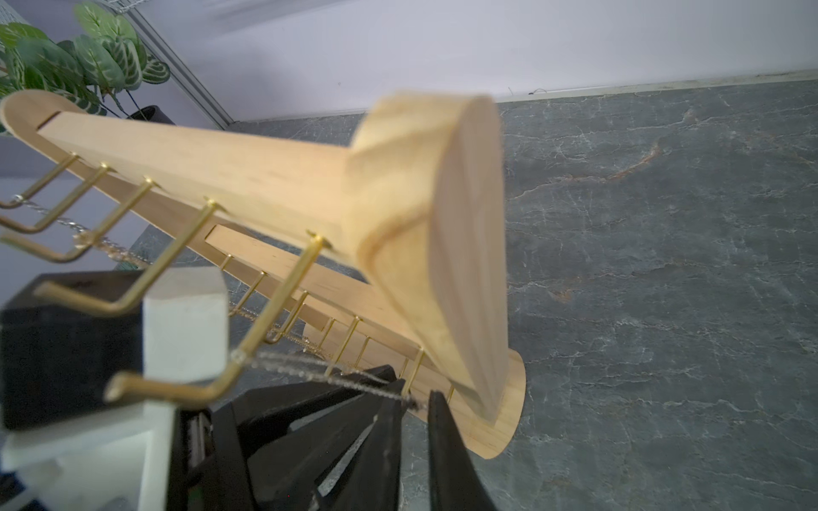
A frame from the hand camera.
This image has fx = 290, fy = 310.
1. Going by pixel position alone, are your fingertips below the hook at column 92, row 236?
Yes.
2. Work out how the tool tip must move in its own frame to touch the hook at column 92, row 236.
102 millimeters left / 50 millimeters up / 19 millimeters forward.
